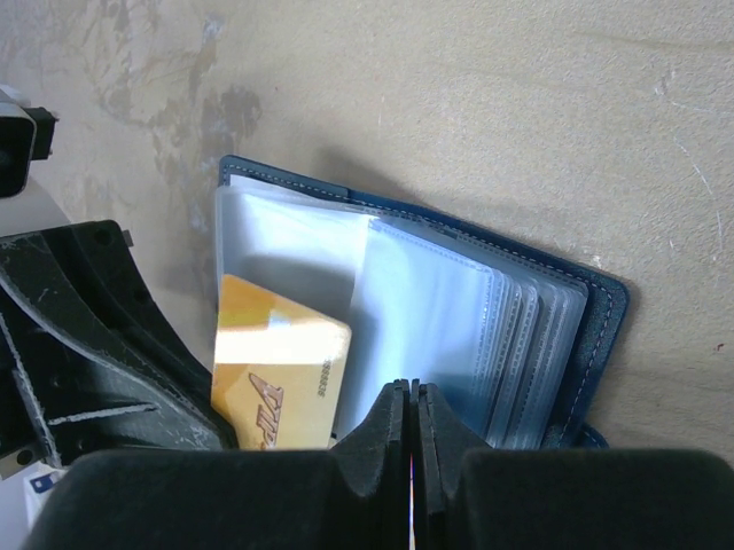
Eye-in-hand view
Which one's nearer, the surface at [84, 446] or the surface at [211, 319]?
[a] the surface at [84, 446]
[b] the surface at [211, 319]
a
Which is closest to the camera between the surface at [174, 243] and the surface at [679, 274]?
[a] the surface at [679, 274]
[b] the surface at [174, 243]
a
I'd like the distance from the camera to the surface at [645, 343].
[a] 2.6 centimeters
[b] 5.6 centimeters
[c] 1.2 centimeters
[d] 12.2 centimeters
d
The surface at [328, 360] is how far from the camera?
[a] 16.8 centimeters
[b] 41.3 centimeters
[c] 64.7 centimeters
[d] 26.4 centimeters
a
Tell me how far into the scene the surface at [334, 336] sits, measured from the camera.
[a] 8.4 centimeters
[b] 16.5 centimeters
b
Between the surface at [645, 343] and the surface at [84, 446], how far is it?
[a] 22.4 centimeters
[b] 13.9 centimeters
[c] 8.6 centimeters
a
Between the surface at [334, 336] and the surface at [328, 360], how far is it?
0.9 centimeters.
